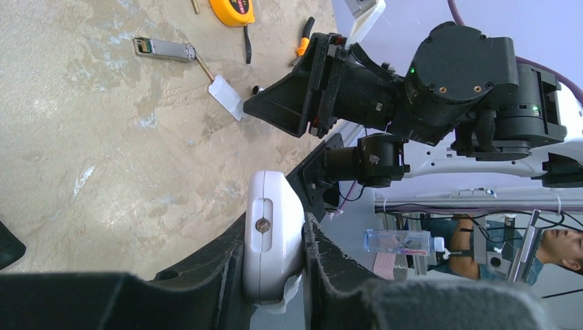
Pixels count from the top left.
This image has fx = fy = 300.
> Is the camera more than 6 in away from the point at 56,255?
Yes
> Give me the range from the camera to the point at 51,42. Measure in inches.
About 7.7 in
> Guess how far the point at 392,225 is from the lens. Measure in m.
About 1.011 m
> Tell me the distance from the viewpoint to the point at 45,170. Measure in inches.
About 7.4 in
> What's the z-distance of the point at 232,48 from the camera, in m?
About 0.356 m
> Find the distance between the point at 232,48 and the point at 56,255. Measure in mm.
About 273 mm
